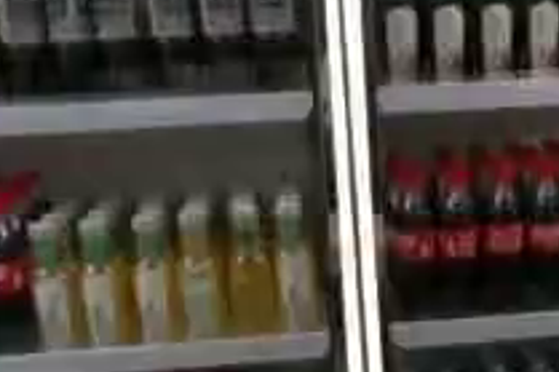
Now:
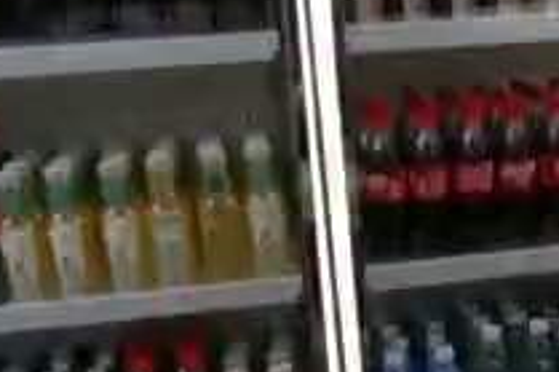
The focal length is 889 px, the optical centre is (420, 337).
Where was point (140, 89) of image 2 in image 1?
[179, 142]
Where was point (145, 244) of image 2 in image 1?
[175, 297]
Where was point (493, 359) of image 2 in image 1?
out of view
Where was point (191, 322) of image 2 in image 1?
out of view
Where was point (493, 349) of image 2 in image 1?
out of view
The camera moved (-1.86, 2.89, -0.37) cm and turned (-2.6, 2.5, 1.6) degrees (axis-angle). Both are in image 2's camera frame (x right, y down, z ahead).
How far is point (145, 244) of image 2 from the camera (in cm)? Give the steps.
Same point in image 1: (175, 297)
Lens distortion: small
With the camera's turn undone = (175, 297) rotated by (2.6, -2.5, -1.6) degrees = (130, 263)
Disparity in y = 263 - 244 = 19 px
Pixels from centre = 263 - 337 = -74 px
Depth = (focal length * move down - pixels from centre * move ahead) / disparity = (889 * 2.89 - (-74) * (-0.37)) / 19 = (2569.21 - 27.38) / 19 = 2541.83 / 19 = 133.8 cm
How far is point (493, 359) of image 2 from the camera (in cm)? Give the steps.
Same point in image 1: out of view, so can't triangulate
Depth ≈ 143.6 cm
